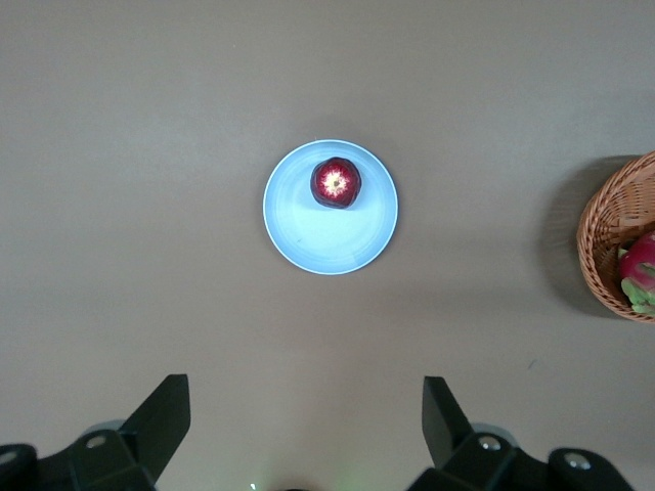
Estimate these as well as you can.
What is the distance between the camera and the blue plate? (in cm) 61.5 cm or so.
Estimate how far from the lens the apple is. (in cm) About 52.2 cm from the camera.
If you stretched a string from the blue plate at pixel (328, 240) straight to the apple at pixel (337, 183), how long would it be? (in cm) Roughly 11.9 cm.
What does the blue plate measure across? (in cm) I'd say 20.2 cm.
